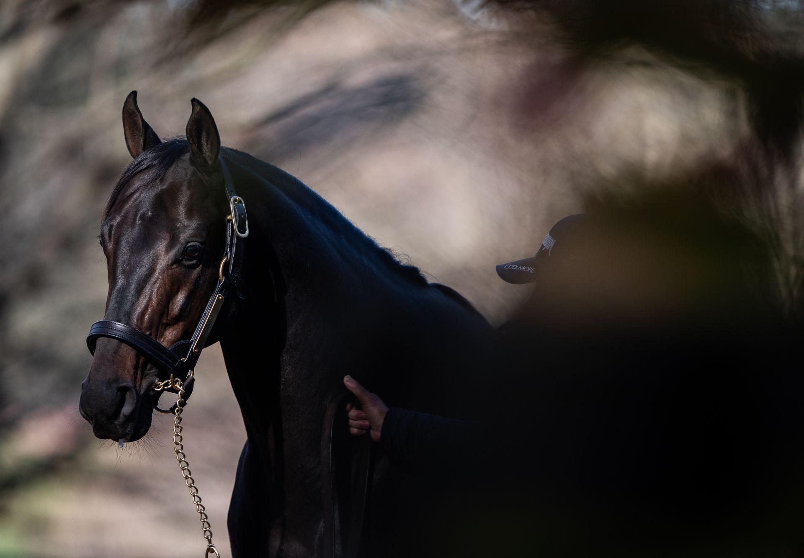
Measured point to point, the baseball cap seen at 548,251 and the horse seen at 271,329 are 0.67m apart.
From the lens, the horse seen at 271,329 is about 2.35m away.
The distance between the lens and the baseball cap is 2.15m.
